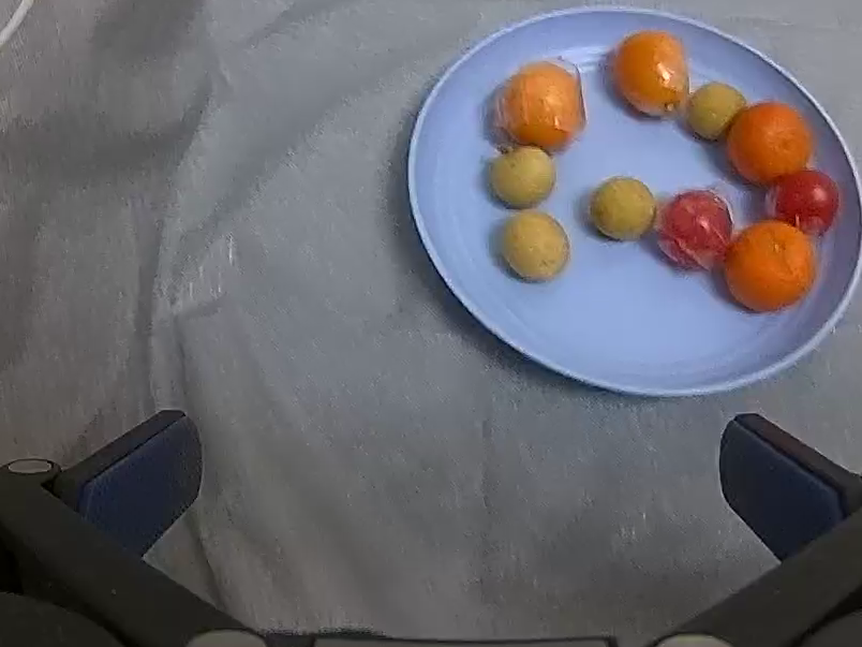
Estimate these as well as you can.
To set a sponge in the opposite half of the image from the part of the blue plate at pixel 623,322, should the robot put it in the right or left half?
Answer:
left
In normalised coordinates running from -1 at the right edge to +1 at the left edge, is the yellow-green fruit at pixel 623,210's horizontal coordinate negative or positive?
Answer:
negative
